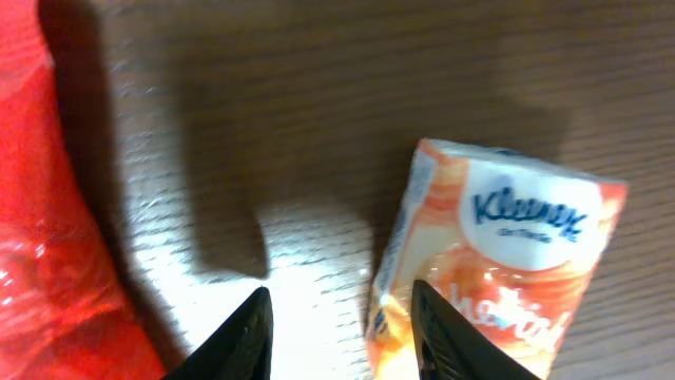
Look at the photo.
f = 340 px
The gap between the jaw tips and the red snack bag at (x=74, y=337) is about 6.2 cm.
